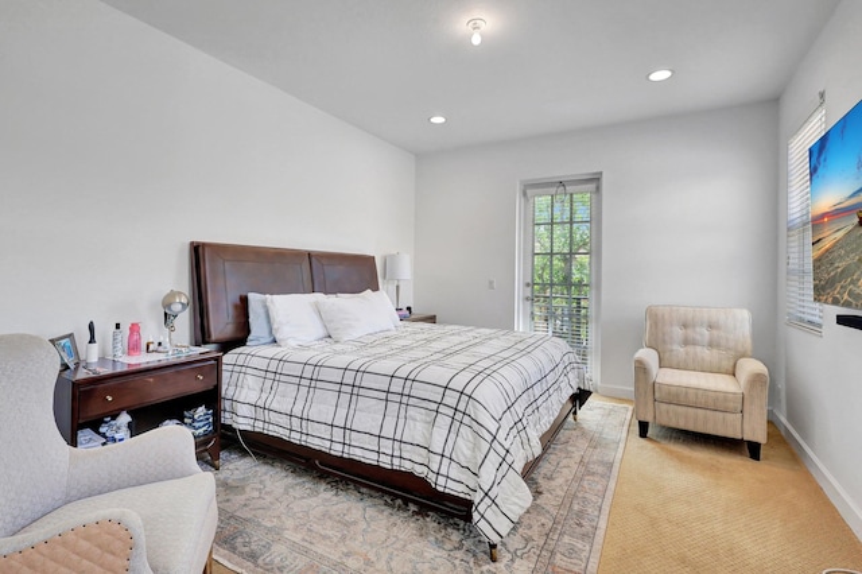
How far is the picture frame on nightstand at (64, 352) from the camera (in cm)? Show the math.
Edges: (61, 335), (72, 369)
True span ≈ 18.5 cm
Apparent span = √((72 - 61)² + (369 - 335)²) = 36 px
Focal length ≈ 410 px
Depth = focal length · true span / apparent span = 410 · 18.5 / 36 = 210.7 cm
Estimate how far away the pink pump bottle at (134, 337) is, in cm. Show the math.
Edges: (134, 322), (134, 355)
True span ≈ 19.3 cm
Apparent span = 355 - 322 = 33 px
Depth = focal length · true span / apparent span = 410 · 19.3 / 33 = 239.8 cm
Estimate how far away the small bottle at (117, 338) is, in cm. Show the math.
Edges: (116, 322), (117, 358)
True span ≈ 20.3 cm
Apparent span = √((117 - 116)² + (358 - 322)²) = 36 px
Depth = focal length · true span / apparent span = 410 · 20.3 / 36 = 231.2 cm
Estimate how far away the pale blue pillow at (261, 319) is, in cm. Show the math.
Edges: (261, 293), (260, 345)
True span ≈ 37.4 cm
Apparent span = √((261 - 260)² + (345 - 293)²) = 52 px
Depth = focal length · true span / apparent span = 410 · 37.4 / 52 = 294.9 cm
